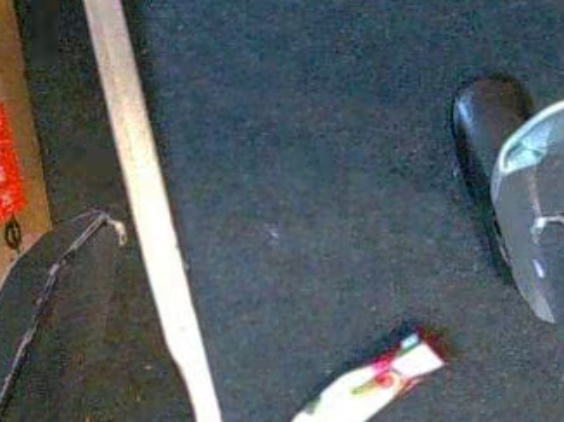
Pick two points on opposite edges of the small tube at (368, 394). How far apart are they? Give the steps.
Actual span ≈ 4.4 cm
Endpoints: (349, 369), (381, 411)
Apparent span = √((381 − 349)² + (411 − 369)²) = 53 px
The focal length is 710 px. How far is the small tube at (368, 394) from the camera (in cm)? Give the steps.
Depth = focal length × actual span / apparent span = 710 × 4.4 / 53 = 58.9 cm
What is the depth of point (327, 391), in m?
0.647
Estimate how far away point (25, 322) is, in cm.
7.8
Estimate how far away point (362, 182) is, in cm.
63.0
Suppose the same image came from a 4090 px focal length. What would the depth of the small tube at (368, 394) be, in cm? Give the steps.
Depth = focal length × actual span / apparent span = 4090 × 4.4 / 53 = 339.5 cm
